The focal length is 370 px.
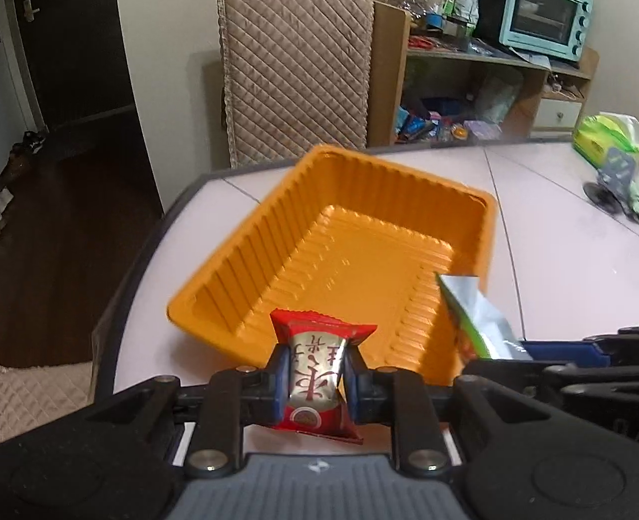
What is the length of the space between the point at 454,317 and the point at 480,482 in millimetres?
131

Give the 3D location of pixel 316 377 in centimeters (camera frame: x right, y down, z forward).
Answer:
(-0.1, 4.4, 13.8)

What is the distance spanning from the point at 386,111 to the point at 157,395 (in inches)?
41.91

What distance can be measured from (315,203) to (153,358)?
9.30 inches

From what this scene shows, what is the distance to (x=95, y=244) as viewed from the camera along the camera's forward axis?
142.4 cm

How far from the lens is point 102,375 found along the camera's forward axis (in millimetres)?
284

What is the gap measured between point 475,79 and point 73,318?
1.809 metres

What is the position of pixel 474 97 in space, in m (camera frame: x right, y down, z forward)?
(0.619, -0.647, 1.301)

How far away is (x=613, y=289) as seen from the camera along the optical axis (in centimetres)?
36.9

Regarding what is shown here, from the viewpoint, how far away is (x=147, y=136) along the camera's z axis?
47.18 inches

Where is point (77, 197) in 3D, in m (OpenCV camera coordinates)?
(-1.275, -0.329, 1.657)

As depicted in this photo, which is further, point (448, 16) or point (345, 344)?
point (448, 16)

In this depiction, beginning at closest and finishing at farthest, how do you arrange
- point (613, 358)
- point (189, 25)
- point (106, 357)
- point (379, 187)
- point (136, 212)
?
point (613, 358)
point (106, 357)
point (379, 187)
point (189, 25)
point (136, 212)

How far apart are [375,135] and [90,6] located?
7.237 ft

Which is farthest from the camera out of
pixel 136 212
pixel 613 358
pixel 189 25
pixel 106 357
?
pixel 136 212

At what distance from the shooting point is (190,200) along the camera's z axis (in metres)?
0.454

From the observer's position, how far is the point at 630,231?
452 millimetres

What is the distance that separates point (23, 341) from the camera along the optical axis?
1.069m

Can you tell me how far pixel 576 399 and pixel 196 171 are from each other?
1442 mm

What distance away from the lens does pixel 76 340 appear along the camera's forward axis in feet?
3.601

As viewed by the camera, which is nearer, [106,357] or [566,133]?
[106,357]

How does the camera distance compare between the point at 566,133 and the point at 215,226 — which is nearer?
the point at 215,226

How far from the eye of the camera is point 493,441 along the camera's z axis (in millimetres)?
61
